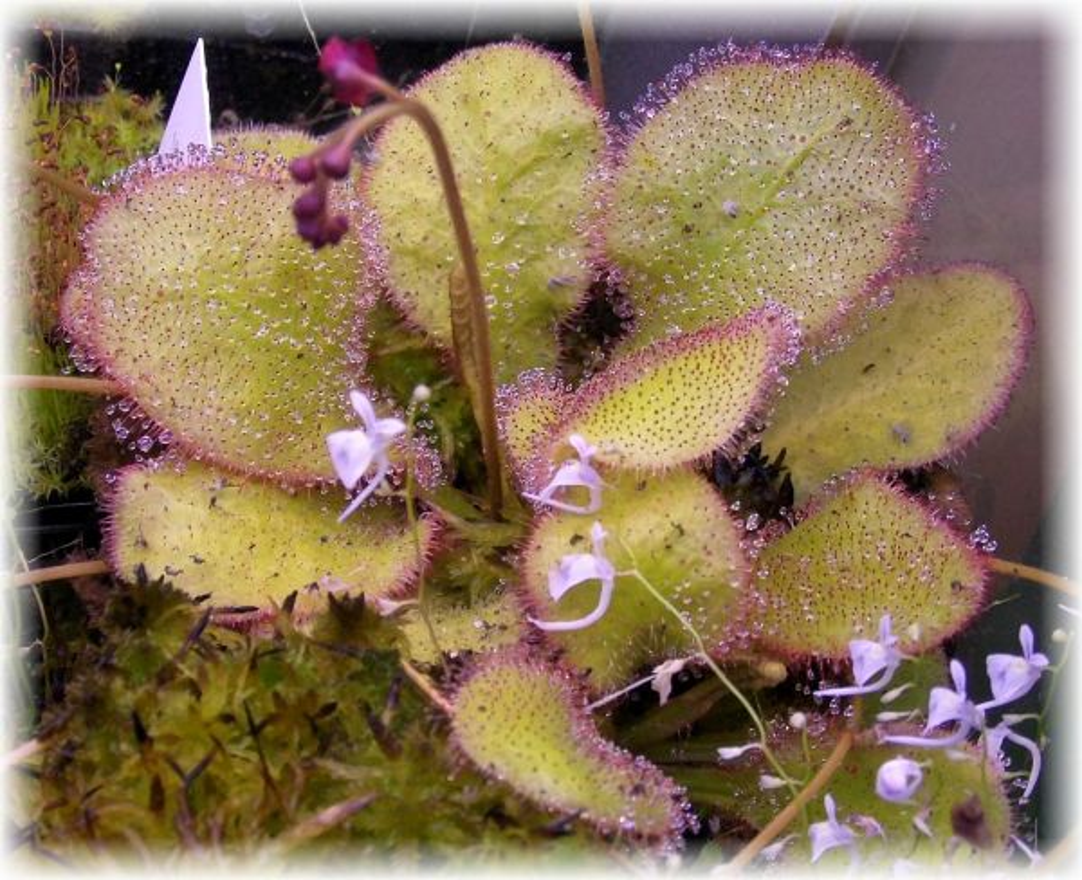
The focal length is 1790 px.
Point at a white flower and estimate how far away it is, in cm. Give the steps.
Location: (363, 449)
Endpoints: (339, 522), (370, 403)
Apparent span = √((370 - 339)² + (522 - 403)²) = 123 px
Physical span ≈ 1.3 cm
Depth = focal length · physical span / apparent span = 1790 · 1.3 / 123 = 18.9 cm
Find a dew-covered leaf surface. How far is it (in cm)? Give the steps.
Location: (502, 199)
Endpoints: (498, 383), (502, 44)
Apparent span = √((502 - 498)² + (383 - 44)²) = 339 px
Physical span ≈ 4.4 cm
Depth = focal length · physical span / apparent span = 1790 · 4.4 / 339 = 23.2 cm
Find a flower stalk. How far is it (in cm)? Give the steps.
Location: (464, 253)
Endpoints: (377, 76), (500, 513)
Apparent span = √((500 - 377)² + (513 - 76)²) = 454 px
Physical span ≈ 4.7 cm
Depth = focal length · physical span / apparent span = 1790 · 4.7 / 454 = 18.5 cm
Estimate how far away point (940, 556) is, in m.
0.21
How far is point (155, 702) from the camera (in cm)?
18.3
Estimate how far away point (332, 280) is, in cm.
23.0
